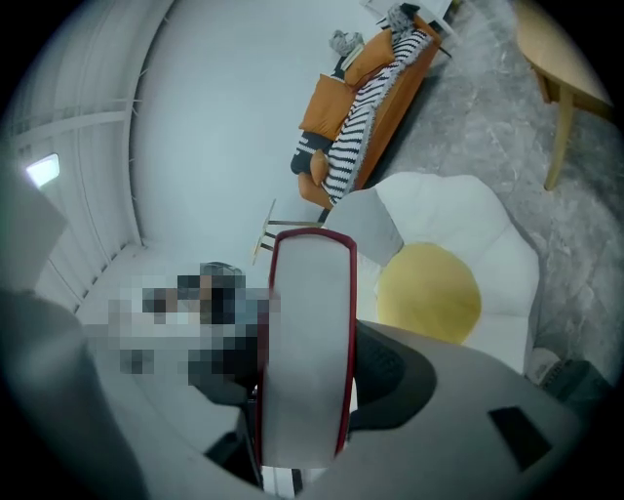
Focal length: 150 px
Tell me how far into the scene pixel (389, 180) sits, measured from the camera.
A: 0.487 m
B: 0.168 m
C: 0.286 m
D: 0.099 m

A

How far off is pixel (440, 224) from pixel (389, 180)?
A: 0.057 m
B: 0.027 m
C: 0.247 m
D: 0.119 m

C

Depth reading at pixel (316, 212)?
A: 3.623 m
B: 0.909 m
C: 7.234 m
D: 1.815 m

D

How much distance lies between pixel (430, 245) and pixel (366, 190), point to point?
A: 0.170 m
B: 0.319 m

B

Is pixel (210, 181) more in the foreground than pixel (366, 190)?
A: Yes
B: No

B

What is the true 3D distance from pixel (210, 181) to pixel (435, 163)?
A: 1.136 m
B: 3.590 m
C: 2.019 m
D: 0.639 m

C

Can you tell how far pixel (440, 224) is from the camera?
A: 0.344 m
B: 0.498 m
C: 0.722 m
D: 0.237 m

A

Which is nearer to the camera, would you say: pixel (430, 245) or pixel (435, 163)?
A: pixel (435, 163)
B: pixel (430, 245)

B

